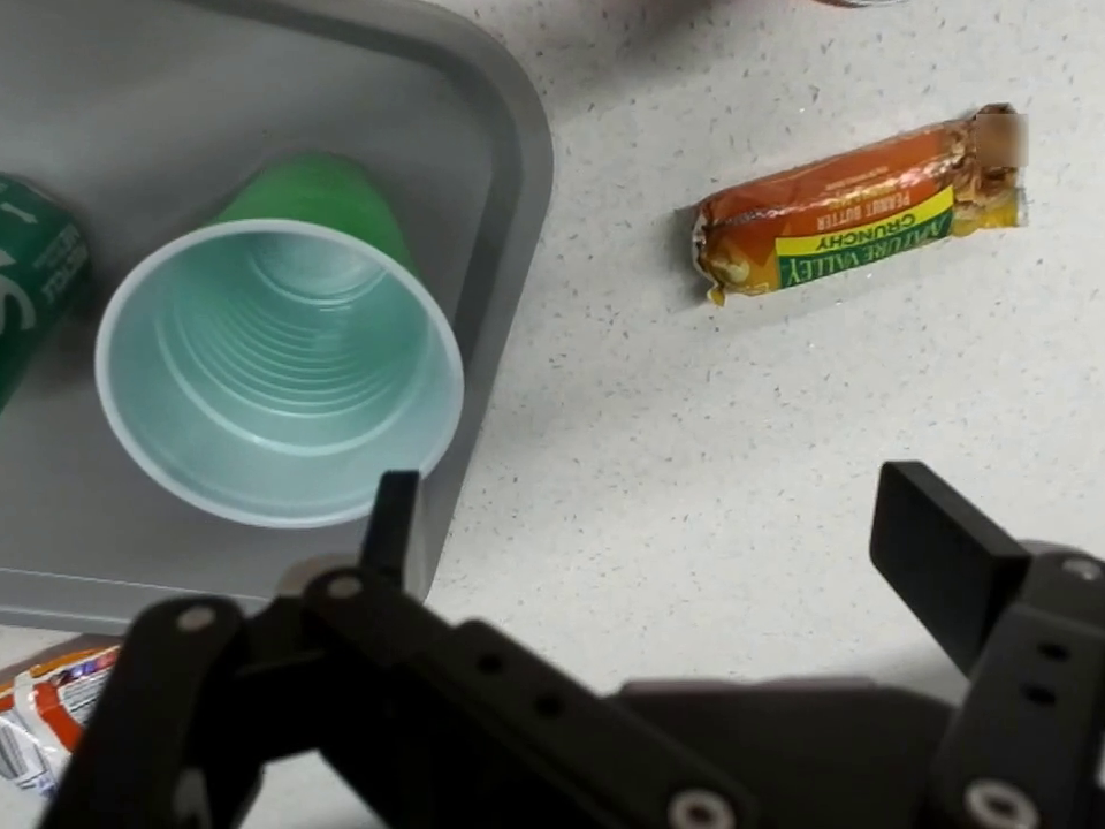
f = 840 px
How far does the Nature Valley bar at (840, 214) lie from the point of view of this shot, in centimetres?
That's 31.0 centimetres.
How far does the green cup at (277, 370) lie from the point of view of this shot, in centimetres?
That's 28.3 centimetres.
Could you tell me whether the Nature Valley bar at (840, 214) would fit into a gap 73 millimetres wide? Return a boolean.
true
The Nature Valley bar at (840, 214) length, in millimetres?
My estimate is 127 millimetres.
